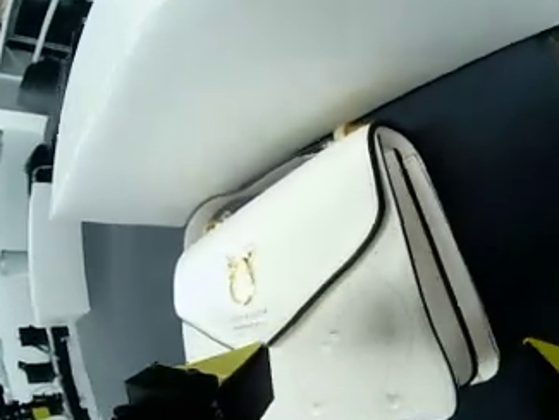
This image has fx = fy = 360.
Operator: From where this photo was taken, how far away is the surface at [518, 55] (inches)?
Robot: about 5.8 inches
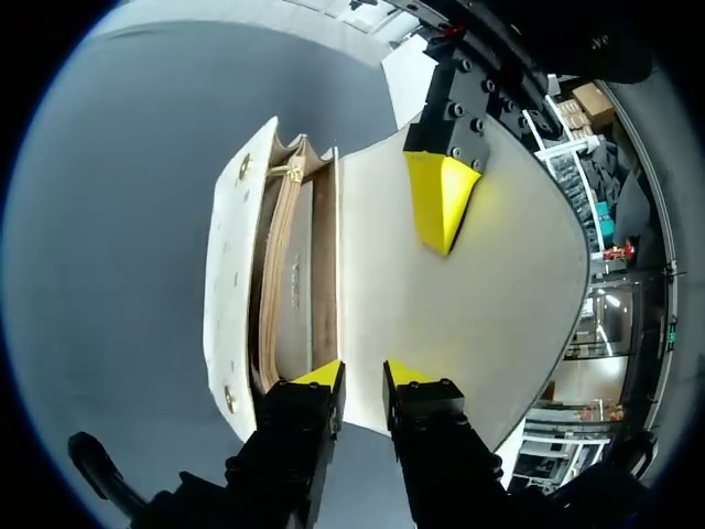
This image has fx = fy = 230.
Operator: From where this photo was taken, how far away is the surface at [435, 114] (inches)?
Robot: about 2.7 inches
